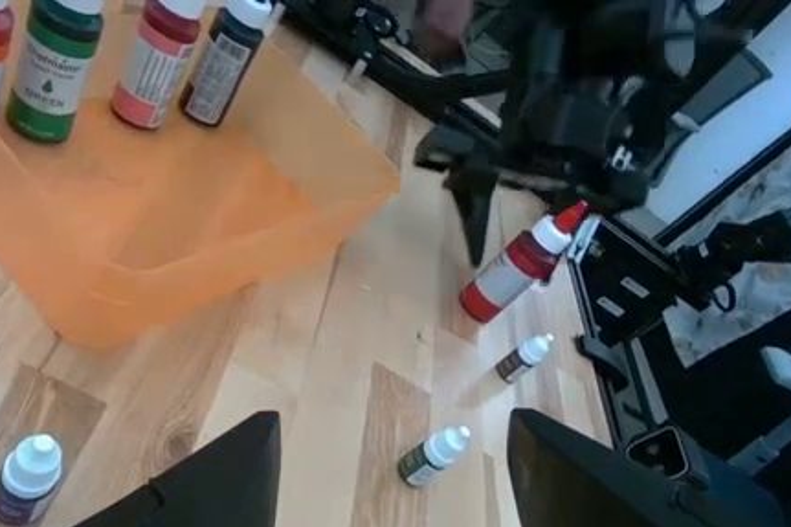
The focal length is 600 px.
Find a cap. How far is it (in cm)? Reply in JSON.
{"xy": [33, 467], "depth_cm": 19.8}
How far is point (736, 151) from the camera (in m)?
3.21
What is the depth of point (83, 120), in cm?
37.9
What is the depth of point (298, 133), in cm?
45.0
